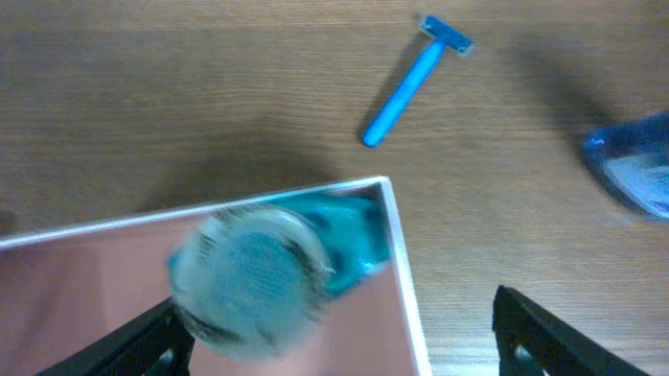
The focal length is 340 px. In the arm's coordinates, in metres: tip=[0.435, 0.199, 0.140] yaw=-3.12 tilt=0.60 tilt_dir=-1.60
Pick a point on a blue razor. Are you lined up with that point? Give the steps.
Blue razor: pixel (450, 38)
Going straight down, the gripper lands at: (324, 272)
Error right in the image ~ 0.093 m
Error up in the image ~ 0.174 m
Image right, in the arm's axes = (cos(yaw), sin(yaw)) = (cos(-3.12), sin(-3.12)) = (-1.000, -0.022)
Image up, in the arm's axes = (-sin(yaw), cos(yaw)) = (0.022, -1.000)
Move = error right * image right + error up * image up = 0.093 * (-1.000, -0.022) + 0.174 * (0.022, -1.000) = (-0.089, -0.176) m
Goal = tip + move = (0.435, 0.199) + (-0.089, -0.176) = (0.346, 0.023) m
Distance to move = sqrt((-0.089)**2 + (-0.176)**2) = 0.197 m
Lined up (within 0.02 m)? 0.197 >= 0.02, so no
